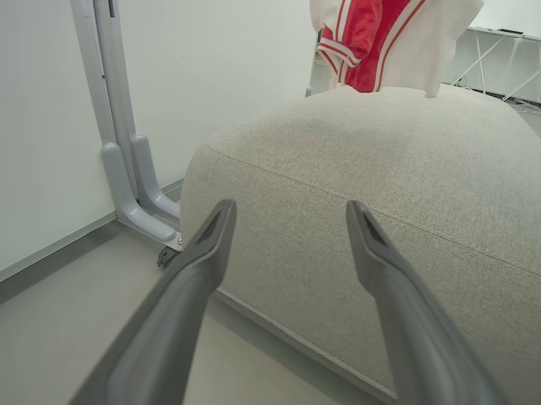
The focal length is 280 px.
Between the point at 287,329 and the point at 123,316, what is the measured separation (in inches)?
12.28

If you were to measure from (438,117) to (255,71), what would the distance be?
0.62 metres

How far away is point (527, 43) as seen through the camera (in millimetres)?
2472

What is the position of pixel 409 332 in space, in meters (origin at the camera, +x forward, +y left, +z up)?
(0.061, -0.031, -0.029)

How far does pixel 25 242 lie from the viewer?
49.2 cm

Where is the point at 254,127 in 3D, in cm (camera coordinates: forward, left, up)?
(40.1, 2.3, 11.0)

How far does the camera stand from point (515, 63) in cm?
259.7

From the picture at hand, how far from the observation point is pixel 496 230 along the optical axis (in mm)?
250

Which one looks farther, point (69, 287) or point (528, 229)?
point (69, 287)

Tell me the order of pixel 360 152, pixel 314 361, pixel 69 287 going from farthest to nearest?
pixel 69 287
pixel 314 361
pixel 360 152

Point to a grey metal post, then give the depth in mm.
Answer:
(119, 140), 588 mm

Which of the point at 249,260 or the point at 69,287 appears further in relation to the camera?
the point at 69,287

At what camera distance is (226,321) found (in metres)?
0.52

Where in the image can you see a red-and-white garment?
[384,40]

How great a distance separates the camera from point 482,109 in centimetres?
55.5

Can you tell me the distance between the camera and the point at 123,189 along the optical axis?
616 millimetres

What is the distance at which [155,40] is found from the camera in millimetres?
568

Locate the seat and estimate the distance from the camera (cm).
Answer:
(429, 169), 31.2 cm

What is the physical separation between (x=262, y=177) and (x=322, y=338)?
0.716 feet

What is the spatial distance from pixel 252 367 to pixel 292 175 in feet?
1.09
